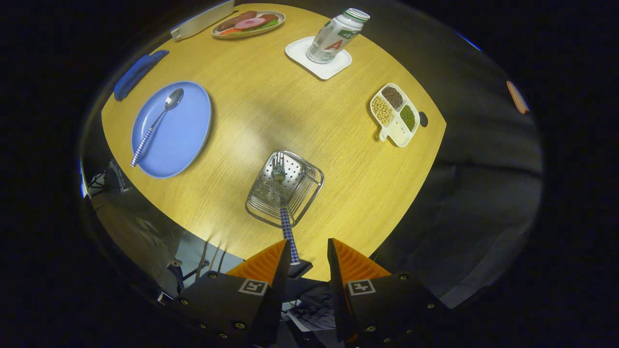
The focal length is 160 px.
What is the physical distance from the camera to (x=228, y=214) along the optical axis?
0.886 feet

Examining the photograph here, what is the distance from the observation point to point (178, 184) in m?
0.225

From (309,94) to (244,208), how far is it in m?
0.286

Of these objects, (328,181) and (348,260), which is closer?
(348,260)

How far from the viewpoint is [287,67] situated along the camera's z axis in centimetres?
24.5

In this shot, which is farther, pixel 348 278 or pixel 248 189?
pixel 248 189

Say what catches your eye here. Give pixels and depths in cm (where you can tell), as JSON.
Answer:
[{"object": "blue plate", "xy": [191, 137], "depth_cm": 21.4}, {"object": "bench", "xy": [271, 101], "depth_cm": 25.5}, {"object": "wire cutlery holder", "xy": [285, 187]}]

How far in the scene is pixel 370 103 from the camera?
316 millimetres

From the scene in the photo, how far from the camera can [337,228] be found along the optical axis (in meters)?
0.358

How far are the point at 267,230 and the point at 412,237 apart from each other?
2.036ft

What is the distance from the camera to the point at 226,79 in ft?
0.700

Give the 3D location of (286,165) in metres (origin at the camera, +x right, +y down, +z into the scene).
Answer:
(-0.050, -0.032, 0.285)

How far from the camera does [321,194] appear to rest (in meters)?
0.324

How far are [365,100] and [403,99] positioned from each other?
5.03 inches

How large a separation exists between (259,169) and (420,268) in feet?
2.428

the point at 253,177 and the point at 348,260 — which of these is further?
the point at 253,177

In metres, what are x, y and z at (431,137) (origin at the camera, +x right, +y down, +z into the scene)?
(0.393, -0.163, 0.405)

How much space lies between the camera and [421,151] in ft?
1.315
